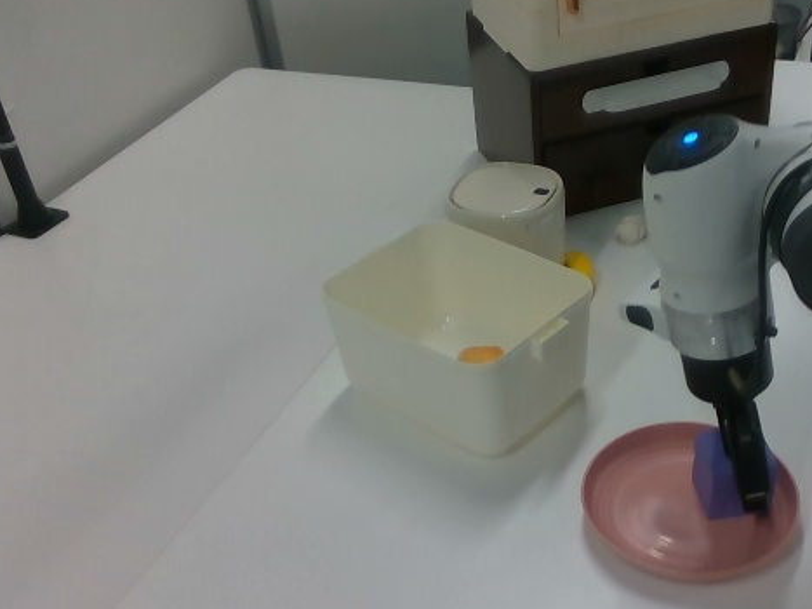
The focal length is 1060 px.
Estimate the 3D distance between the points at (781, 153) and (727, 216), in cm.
6.3
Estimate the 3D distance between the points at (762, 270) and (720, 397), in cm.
11.6
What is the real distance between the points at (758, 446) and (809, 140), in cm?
24.7
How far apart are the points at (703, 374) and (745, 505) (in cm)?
14.0
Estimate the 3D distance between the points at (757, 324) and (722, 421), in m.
0.114
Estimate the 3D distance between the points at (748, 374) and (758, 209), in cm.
14.4
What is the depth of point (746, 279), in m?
0.802
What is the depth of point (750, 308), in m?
0.813
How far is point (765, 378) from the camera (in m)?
0.871
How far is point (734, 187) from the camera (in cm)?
75.5
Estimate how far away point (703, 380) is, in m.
0.867
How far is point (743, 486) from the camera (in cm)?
87.8
